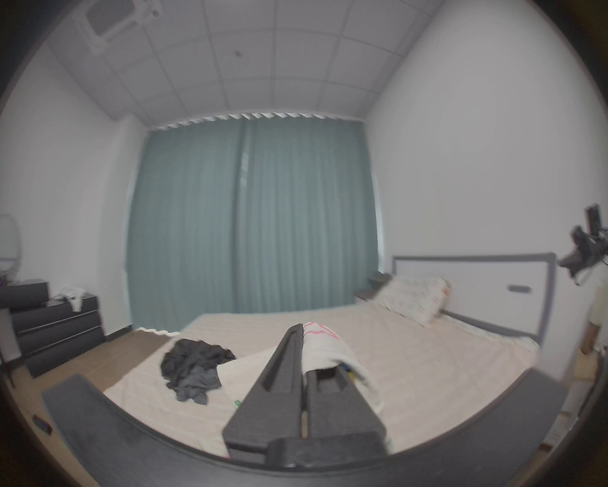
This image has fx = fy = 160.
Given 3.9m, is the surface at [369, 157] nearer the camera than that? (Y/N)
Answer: Y
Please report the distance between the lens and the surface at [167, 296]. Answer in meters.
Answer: 1.579m.
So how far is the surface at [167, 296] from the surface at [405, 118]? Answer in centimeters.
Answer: Roughly 331.5cm in a straight line.
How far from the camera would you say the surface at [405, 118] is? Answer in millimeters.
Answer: That's 1241mm.
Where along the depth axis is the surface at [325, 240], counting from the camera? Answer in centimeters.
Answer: The depth is 189.2cm.
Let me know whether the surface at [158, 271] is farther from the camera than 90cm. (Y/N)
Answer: Y
